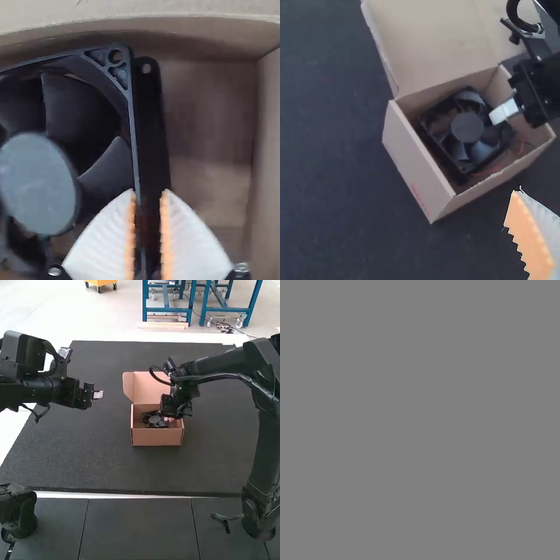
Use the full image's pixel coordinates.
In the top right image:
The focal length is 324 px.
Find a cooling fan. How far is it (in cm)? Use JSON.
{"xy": [466, 126], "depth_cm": 36.8}
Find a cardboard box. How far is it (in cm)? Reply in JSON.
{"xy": [411, 154], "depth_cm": 35.1}
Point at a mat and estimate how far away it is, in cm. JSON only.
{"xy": [292, 116], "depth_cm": 42.7}
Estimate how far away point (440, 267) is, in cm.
35.0
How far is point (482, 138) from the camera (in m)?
0.36
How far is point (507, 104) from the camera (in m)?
0.33
